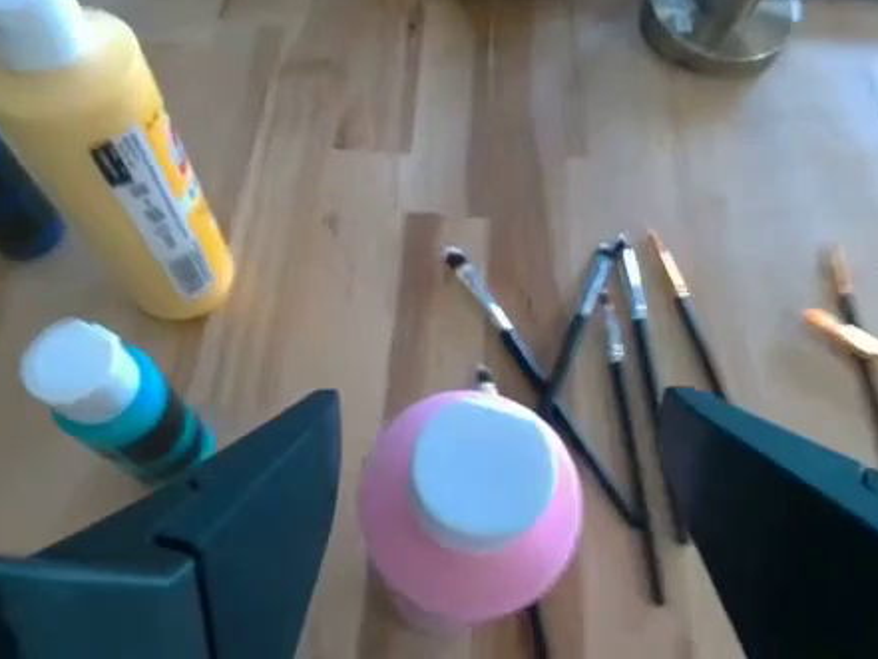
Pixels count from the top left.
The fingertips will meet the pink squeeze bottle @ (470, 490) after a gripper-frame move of 7 mm to the left, 18 mm down and 1 mm forward.
